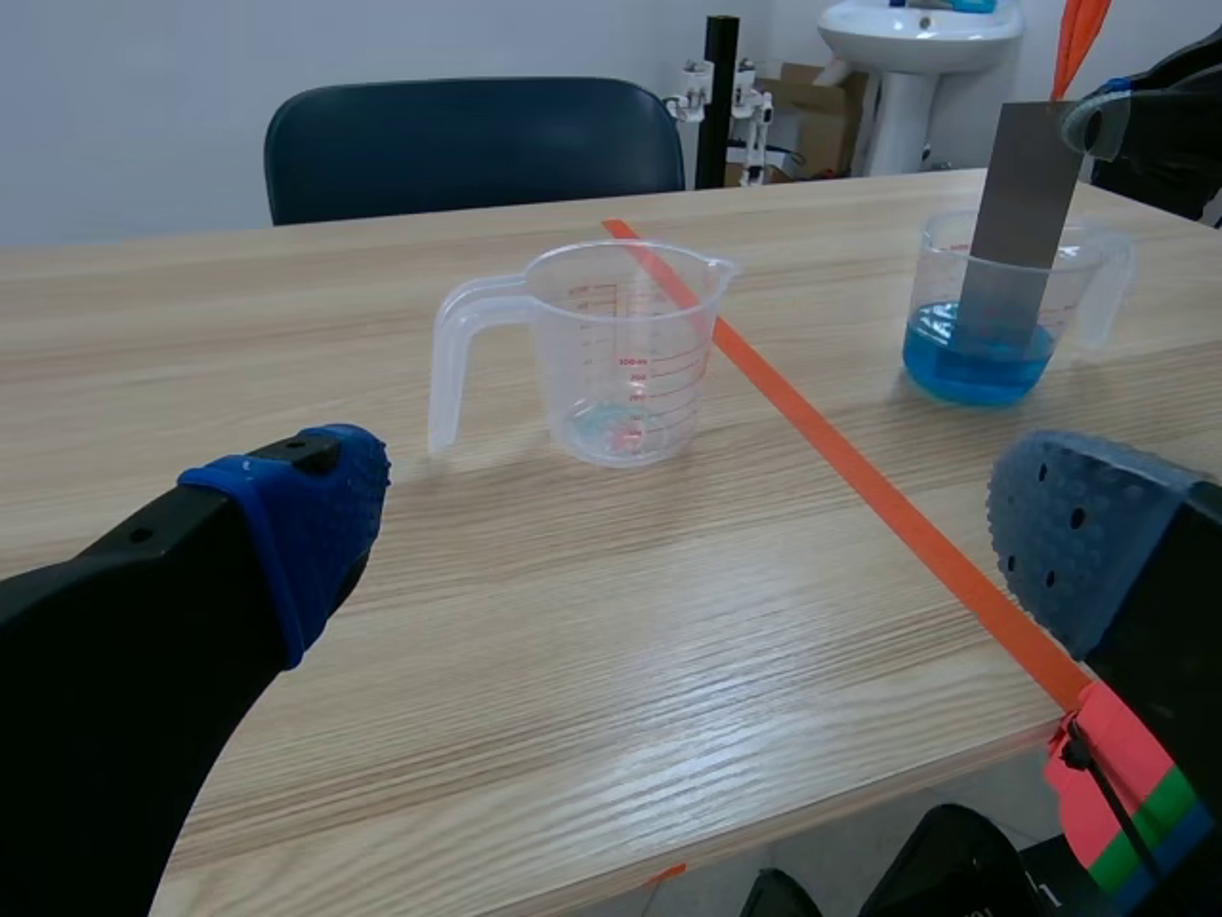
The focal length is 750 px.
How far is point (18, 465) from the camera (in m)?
0.353
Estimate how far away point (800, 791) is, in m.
0.232
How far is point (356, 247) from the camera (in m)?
0.594
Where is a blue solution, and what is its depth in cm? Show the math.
Location: (961, 367)
Edges: (905, 337), (1039, 376)
Apparent size = sqrt((1039 - 905)**2 + (376 - 337)**2) = 140 px
Physical size ~ 7.3 cm
Depth = focal length * physical size / apparent size = 750 * 7.3 / 140 = 39.1 cm
